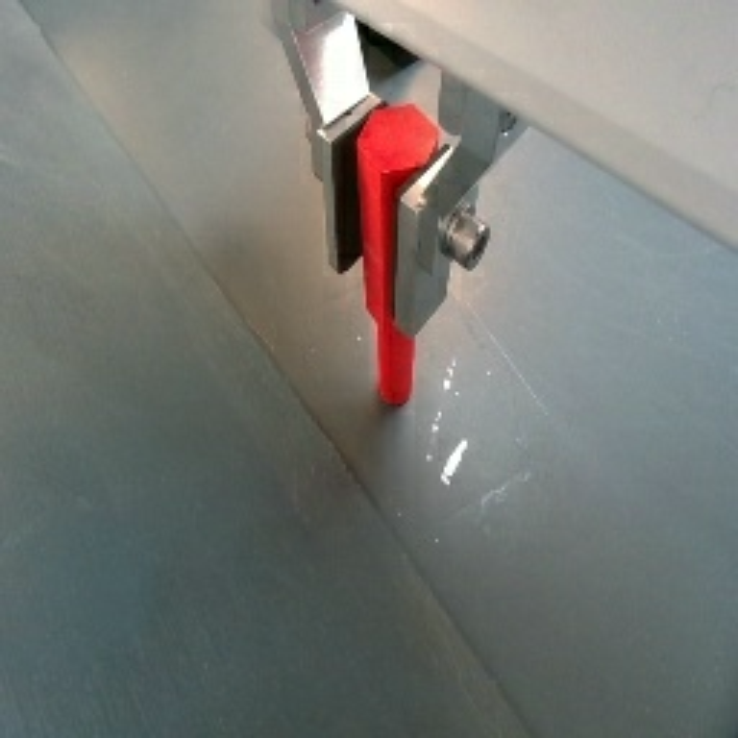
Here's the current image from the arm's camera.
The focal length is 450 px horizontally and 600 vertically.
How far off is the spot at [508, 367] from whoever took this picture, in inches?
8.3 in
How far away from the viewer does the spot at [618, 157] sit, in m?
0.064 m
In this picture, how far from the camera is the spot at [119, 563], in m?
0.106 m
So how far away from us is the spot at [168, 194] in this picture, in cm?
25.2 cm
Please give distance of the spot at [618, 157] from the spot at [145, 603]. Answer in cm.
11.5 cm
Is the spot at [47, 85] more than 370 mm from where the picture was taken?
No
